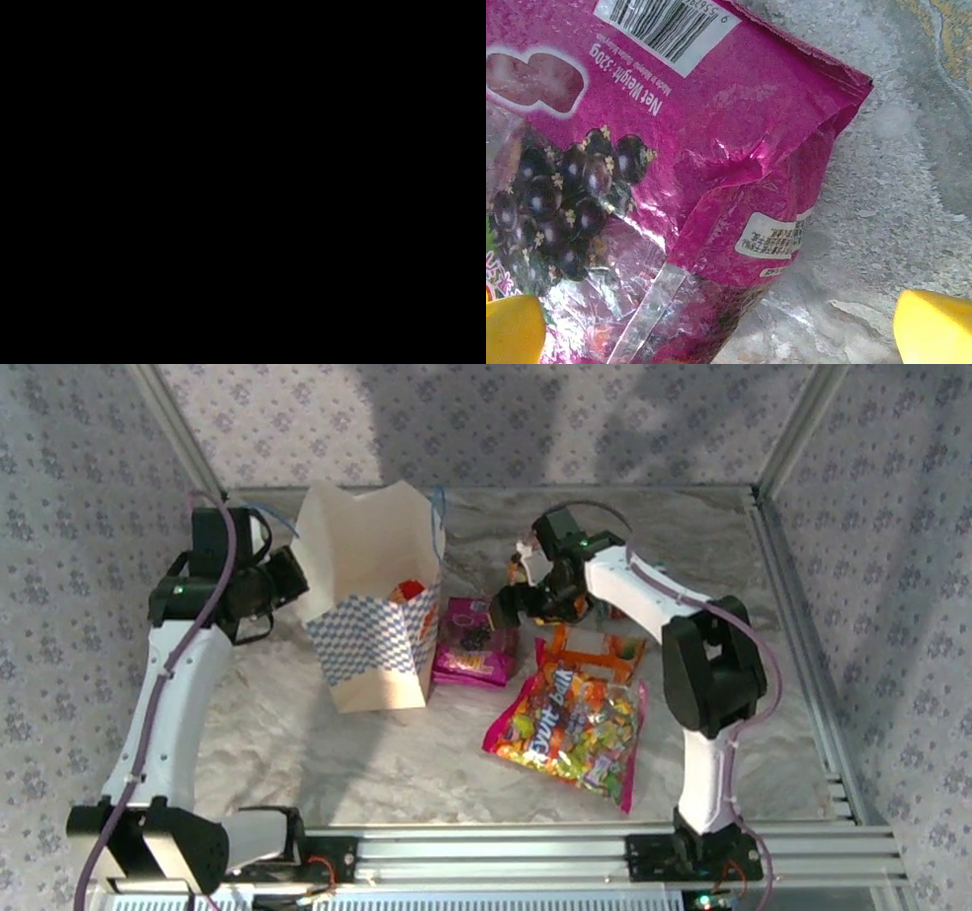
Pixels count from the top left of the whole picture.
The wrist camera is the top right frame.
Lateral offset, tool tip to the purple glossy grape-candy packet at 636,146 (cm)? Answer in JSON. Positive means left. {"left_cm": 2.4}
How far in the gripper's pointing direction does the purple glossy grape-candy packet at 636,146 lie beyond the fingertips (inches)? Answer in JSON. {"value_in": 1.4}
